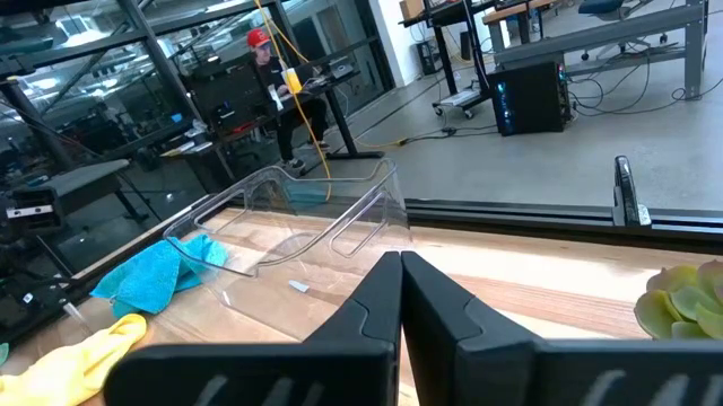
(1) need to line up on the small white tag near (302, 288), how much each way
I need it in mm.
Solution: 85 mm to the left, then 176 mm down.
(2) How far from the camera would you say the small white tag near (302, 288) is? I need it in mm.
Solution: 409 mm.
